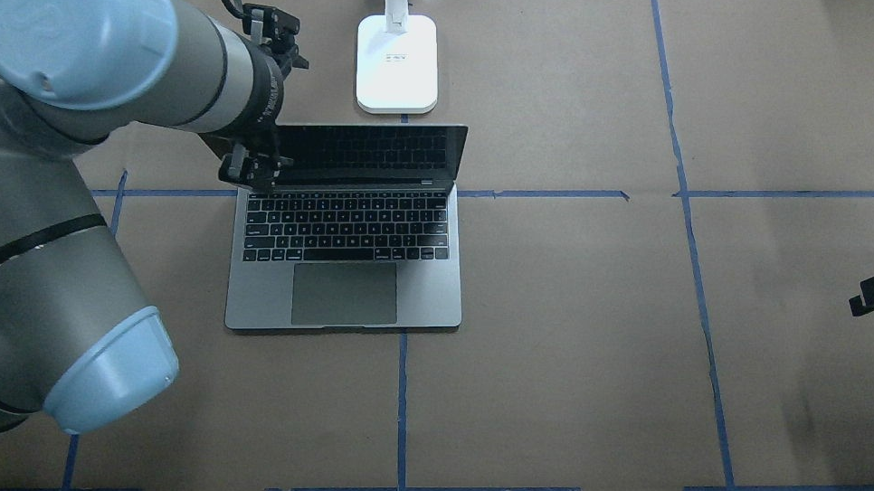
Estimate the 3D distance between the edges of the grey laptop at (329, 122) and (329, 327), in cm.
29.7
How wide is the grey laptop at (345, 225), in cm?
31.0
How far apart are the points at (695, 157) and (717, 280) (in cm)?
19.2
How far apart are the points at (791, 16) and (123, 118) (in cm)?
106.8
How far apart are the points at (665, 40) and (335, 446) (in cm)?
78.8
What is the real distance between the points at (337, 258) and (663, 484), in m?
0.497
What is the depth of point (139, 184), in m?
0.898
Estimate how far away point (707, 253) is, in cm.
86.6
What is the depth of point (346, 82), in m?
0.956
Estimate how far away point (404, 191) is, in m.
0.890
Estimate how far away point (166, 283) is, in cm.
84.9
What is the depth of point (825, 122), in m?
0.944
